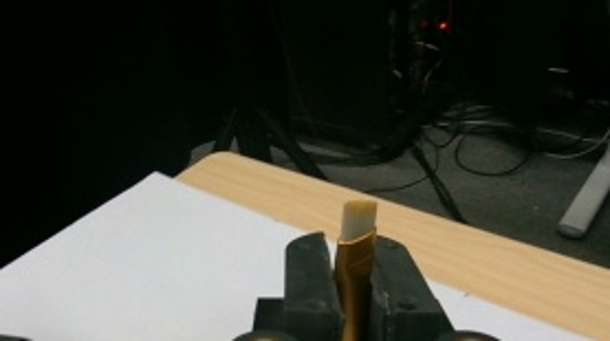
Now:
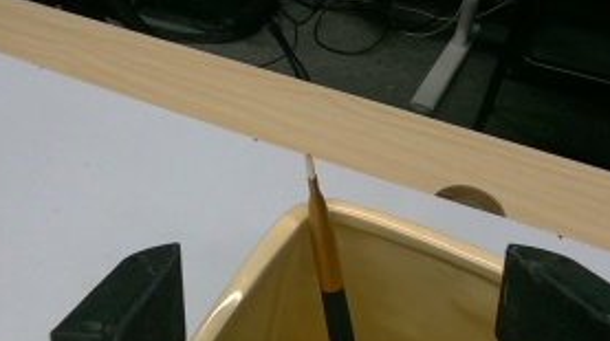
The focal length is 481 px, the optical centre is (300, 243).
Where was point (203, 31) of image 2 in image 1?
[351, 156]
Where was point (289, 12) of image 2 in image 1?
[430, 136]
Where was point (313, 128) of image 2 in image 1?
[511, 281]
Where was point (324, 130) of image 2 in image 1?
[522, 284]
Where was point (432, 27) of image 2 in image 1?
[579, 148]
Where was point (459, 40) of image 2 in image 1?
out of view
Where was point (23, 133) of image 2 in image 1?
[269, 277]
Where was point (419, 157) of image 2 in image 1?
out of view
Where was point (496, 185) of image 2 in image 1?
out of view
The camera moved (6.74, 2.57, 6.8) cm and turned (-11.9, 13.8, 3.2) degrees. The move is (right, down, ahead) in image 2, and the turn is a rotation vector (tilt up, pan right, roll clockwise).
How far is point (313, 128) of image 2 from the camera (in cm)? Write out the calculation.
Match in image 1: (511, 281)
Lens distortion: small
Corrected for the turn = (511, 281) rotated by (11.9, -13.8, -3.2) degrees = (383, 173)
Parallax in x = 383 - 313 = 70 px
Pixels from centre = 383 - 300 = 83 px
Depth = (focal length · move right - pixels from centre · move ahead) / parallax = (481 · 6.74 - 83 · 6.8) / 70 = (3241.94 - 564.4) / 70 = 2677.54 / 70 = 38.3 cm
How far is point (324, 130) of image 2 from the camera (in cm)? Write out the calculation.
Match in image 1: (522, 284)
Lens distortion: small
Corrected for the turn = (522, 284) rotated by (11.9, -13.8, -3.2) degrees = (393, 175)
Parallax in x = 393 - 324 = 69 px
Pixels from centre = 393 - 300 = 93 px
Depth = (focal length · move right - pixels from centre · move ahead) / parallax = (481 · 6.74 - 93 · 6.8) / 69 = (3241.94 - 632.4) / 69 = 2609.54 / 69 = 37.8 cm
